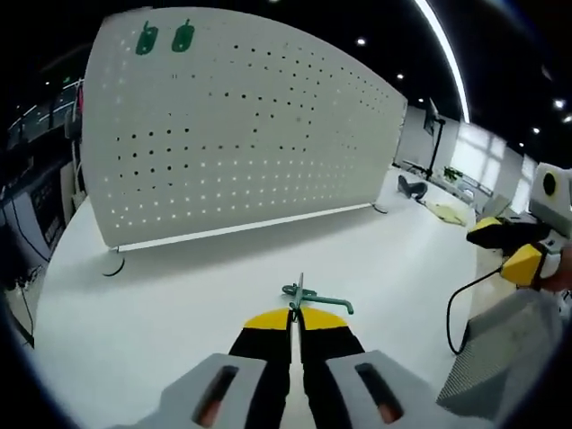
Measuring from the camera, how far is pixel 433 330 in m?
0.18

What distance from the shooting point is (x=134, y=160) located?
0.625 ft

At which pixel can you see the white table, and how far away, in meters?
(178, 305), 0.187 meters

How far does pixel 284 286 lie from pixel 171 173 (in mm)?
222

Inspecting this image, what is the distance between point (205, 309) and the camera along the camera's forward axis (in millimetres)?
193

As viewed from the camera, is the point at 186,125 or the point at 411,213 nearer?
the point at 186,125

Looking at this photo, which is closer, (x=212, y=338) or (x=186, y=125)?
(x=212, y=338)

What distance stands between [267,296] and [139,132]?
0.28 m

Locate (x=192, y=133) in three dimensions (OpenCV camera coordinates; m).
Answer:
(-0.129, -0.112, 0.223)

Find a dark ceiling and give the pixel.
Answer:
[295,22]

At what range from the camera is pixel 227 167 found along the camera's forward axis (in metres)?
0.28

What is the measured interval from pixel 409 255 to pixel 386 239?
0.07m

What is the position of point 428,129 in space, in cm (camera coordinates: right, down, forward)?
(151.3, -93.0, 145.4)

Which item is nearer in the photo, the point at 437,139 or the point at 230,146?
the point at 230,146

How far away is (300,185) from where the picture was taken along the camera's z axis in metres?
0.38

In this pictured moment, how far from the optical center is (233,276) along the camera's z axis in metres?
0.25

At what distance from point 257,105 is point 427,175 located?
2.17m

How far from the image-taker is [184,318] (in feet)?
0.57

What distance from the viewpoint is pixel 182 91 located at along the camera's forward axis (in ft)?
0.60

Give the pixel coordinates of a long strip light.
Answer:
(445, 47)
